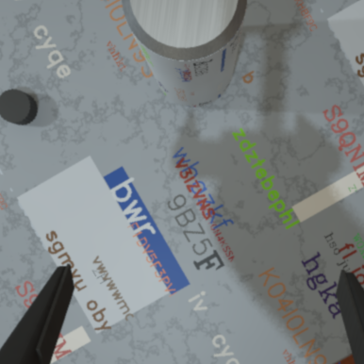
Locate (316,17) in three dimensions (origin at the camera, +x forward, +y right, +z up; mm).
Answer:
(338, 91, 111)

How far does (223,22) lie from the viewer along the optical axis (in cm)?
20.8

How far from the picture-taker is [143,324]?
343mm

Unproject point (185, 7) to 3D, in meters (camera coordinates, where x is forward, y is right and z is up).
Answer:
(0.209, 0.002, 0.072)

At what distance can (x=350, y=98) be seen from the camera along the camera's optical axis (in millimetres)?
336

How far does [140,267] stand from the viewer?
1.128 ft

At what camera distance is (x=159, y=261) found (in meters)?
0.343

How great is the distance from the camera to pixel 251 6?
34.1 cm

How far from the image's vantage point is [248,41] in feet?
1.117

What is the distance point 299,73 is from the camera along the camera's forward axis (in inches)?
13.33

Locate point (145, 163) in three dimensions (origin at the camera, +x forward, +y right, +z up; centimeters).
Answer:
(34.4, -2.5, 1.2)

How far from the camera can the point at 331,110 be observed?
1.106ft
